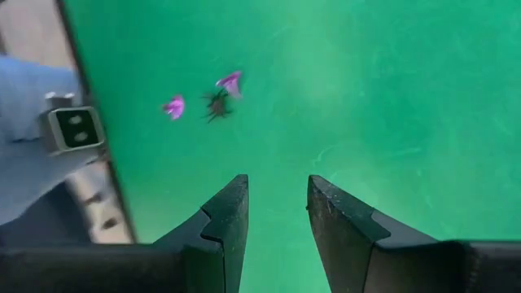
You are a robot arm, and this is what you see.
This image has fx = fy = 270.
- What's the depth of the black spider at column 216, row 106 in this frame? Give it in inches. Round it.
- Estimated at 9 inches.
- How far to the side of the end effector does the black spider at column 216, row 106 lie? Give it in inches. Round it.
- From here, 2 inches left.
